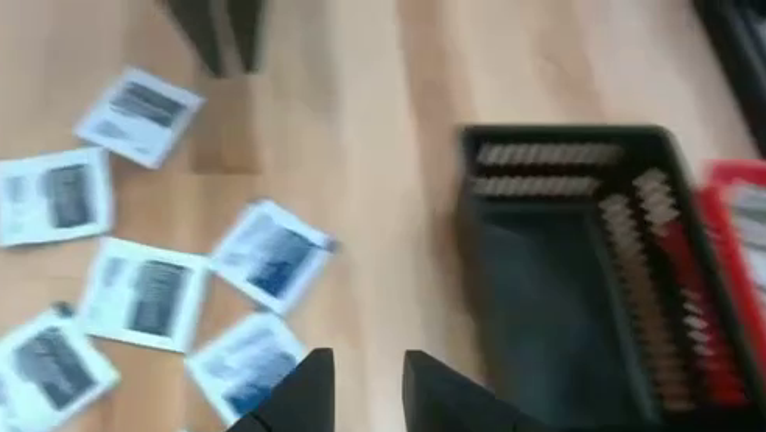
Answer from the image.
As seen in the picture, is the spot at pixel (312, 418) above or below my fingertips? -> Below
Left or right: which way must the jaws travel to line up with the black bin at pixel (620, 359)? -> Right
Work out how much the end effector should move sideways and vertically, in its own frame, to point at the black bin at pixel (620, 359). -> Right by 14.3 cm, down by 7.3 cm
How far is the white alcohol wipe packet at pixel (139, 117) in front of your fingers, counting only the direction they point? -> 20.5 cm
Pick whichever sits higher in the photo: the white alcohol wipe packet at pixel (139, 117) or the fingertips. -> The white alcohol wipe packet at pixel (139, 117)
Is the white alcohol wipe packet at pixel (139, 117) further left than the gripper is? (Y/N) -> Y
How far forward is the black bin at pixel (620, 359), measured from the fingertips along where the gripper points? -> 13.5 cm
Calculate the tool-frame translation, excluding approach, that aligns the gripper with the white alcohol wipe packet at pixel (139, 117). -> Left by 11.6 cm, up by 4.3 cm
